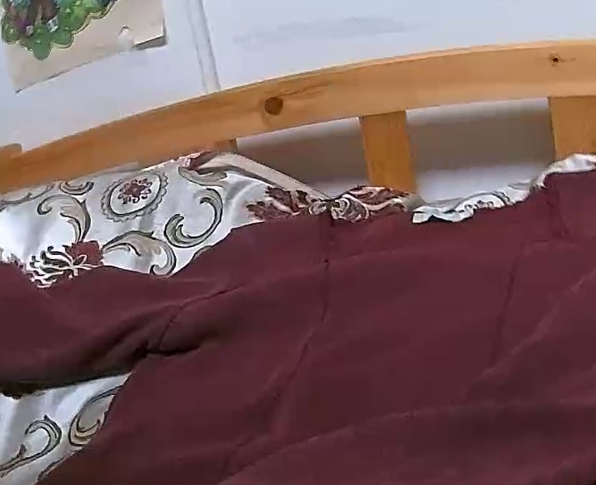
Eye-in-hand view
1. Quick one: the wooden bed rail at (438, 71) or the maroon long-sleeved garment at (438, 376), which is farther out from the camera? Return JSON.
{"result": "wooden bed rail"}
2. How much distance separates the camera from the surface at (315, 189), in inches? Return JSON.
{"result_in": 25.3}
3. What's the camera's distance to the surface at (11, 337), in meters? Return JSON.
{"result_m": 0.406}
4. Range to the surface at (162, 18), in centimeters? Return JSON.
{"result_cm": 69.0}
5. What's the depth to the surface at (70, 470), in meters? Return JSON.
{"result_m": 0.295}
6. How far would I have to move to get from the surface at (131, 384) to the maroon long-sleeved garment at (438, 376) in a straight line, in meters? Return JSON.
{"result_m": 0.206}
